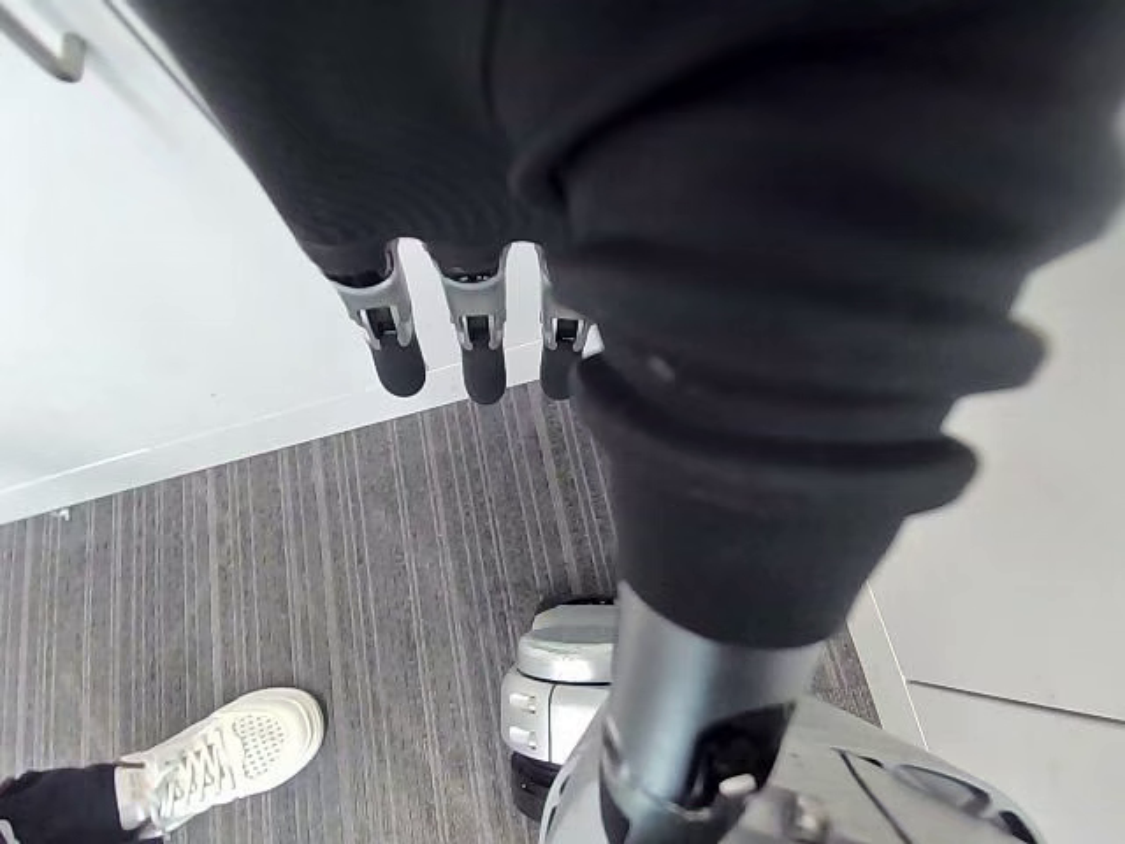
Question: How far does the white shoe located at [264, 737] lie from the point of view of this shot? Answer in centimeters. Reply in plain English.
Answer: The white shoe located at [264, 737] sits 58.4 centimeters from the camera.

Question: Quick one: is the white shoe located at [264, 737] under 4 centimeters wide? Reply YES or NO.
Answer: NO

